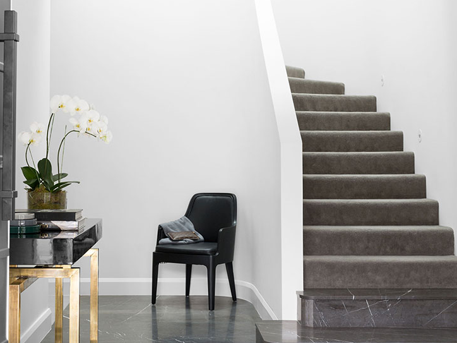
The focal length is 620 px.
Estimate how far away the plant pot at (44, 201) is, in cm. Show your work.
Edge pixels: (27, 200), (66, 200)
True span ~ 17.4 cm
Span in the image = 66 - 27 = 39 px
Distance from the camera = focal length * true span / span in the image = 620 * 17.4 / 39 = 276.6 cm
